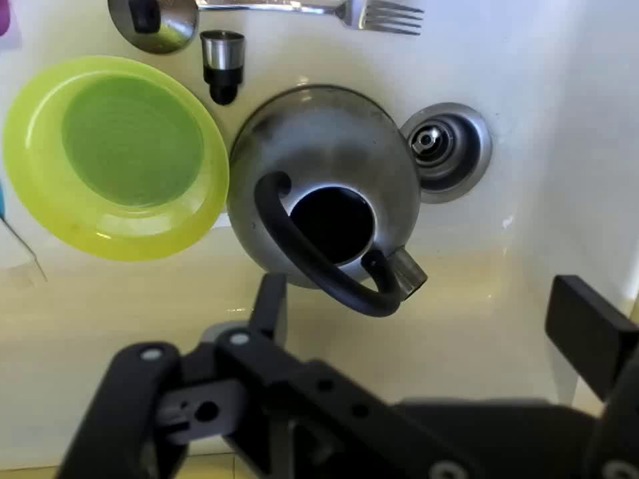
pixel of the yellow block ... Yellow block not found
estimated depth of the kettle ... 414 millimetres
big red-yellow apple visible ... No
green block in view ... No
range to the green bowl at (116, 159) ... 437 millimetres
